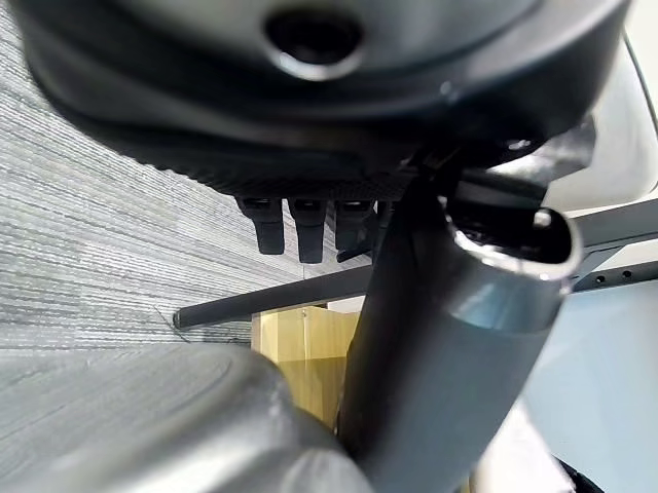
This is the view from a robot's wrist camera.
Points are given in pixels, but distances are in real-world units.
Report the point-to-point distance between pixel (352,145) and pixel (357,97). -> distance from pixel (352,145) to pixel (357,97) is roughly 1.0 cm
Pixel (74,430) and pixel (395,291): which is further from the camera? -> Comparing pixel (395,291) and pixel (74,430), the more distant object is pixel (74,430).
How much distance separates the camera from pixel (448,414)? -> The depth of pixel (448,414) is 6.5 cm.
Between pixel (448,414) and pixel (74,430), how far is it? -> Pixel (448,414) lies at a distance from pixel (74,430) of about 17.7 cm.
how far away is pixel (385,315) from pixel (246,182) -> The actual distance between pixel (246,182) and pixel (385,315) is close to 4.6 cm.
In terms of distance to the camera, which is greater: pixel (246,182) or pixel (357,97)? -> Of pixel (246,182) and pixel (357,97), the one with the larger depth is pixel (246,182).
